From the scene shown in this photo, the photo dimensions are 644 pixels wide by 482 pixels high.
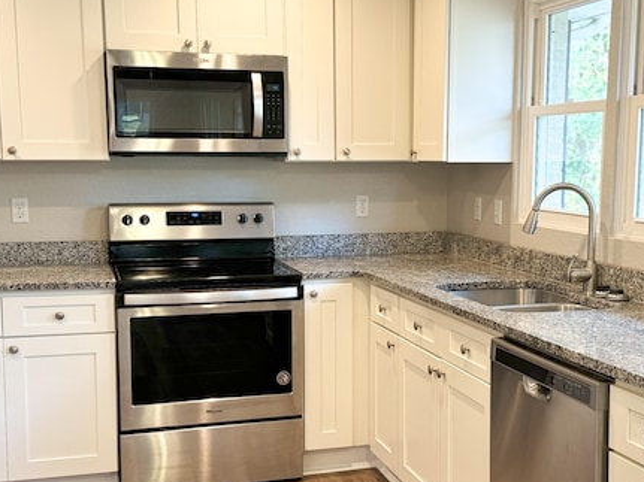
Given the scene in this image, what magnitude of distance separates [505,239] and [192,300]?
4.50 feet

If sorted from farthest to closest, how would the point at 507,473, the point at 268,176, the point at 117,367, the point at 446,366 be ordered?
the point at 268,176 > the point at 117,367 > the point at 446,366 > the point at 507,473

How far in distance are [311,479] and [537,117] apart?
1807mm

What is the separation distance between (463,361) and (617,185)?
2.82 ft

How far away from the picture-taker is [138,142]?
143 inches

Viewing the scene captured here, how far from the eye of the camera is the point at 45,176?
387cm

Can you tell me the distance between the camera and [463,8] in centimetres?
360

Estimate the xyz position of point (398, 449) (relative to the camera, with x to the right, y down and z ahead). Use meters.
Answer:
(0.30, 0.83, 3.42)

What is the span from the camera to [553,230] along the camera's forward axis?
11.1ft

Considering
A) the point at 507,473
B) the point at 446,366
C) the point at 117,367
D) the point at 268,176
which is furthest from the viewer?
the point at 268,176

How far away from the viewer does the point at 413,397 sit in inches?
128

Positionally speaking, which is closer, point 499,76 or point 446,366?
point 446,366

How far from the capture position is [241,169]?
4092 millimetres

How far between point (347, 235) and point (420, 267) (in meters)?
0.59

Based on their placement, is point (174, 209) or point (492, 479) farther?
point (174, 209)

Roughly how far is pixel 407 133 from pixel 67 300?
1.66 metres

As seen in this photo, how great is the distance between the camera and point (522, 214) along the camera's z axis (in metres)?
3.68

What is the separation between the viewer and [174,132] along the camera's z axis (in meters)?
3.66

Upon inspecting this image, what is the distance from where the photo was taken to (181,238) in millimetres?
3917

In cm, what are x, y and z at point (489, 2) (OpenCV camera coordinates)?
(69, -99, 362)

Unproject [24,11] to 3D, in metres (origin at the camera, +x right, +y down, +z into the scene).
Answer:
(-1.18, -0.91, 3.55)

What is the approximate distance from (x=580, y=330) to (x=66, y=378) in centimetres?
203

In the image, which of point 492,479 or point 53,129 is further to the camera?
point 53,129
